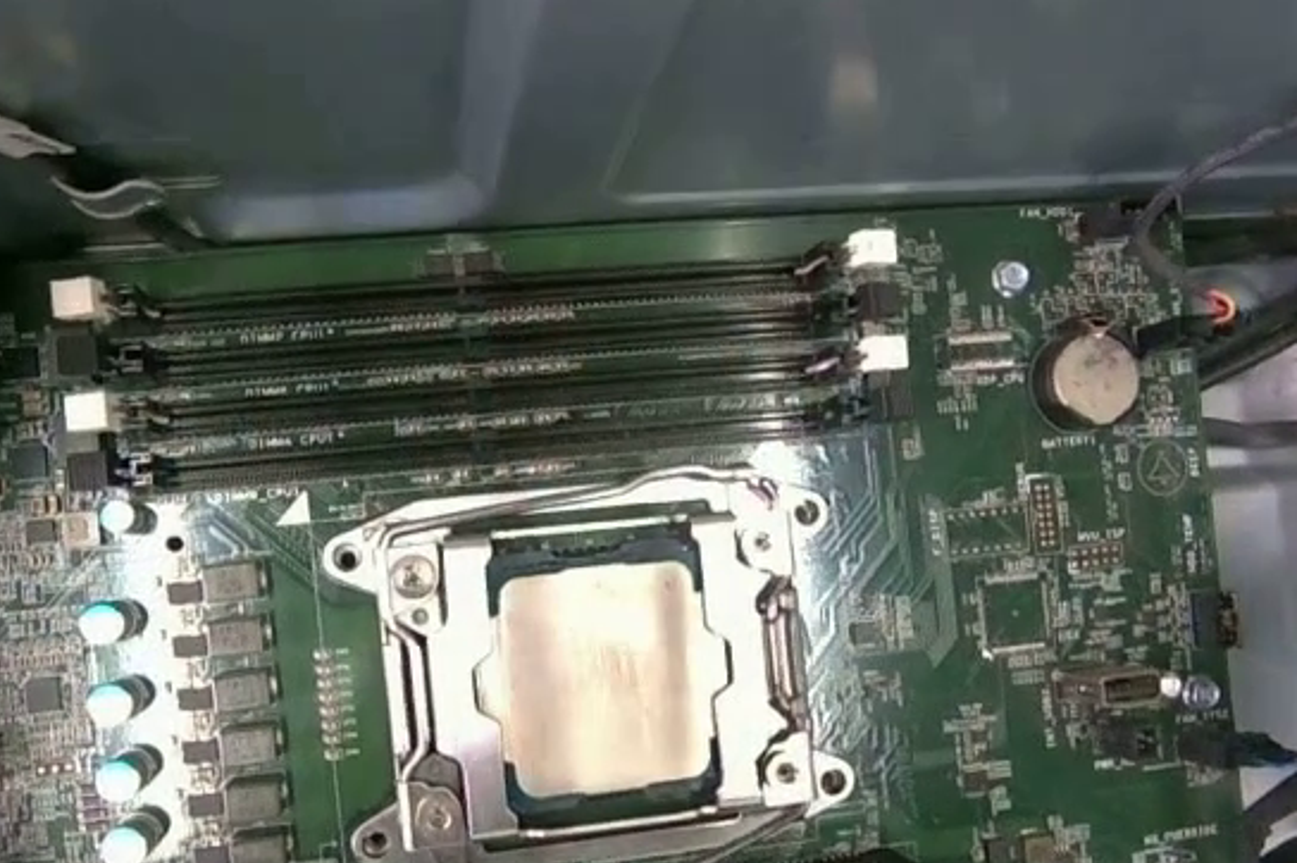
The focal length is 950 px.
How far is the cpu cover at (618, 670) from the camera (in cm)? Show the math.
True span ≈ 8.2 cm
Opposite edges: (389, 700), (800, 648)
Span in pixels = √((800 - 389)² + (700 - 648)²) = 414 px
Distance from the camera = focal length · true span / span in pixels = 950 · 8.2 / 414 = 18.8 cm
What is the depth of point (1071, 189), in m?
0.202
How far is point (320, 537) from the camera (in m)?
0.184
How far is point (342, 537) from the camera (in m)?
0.183
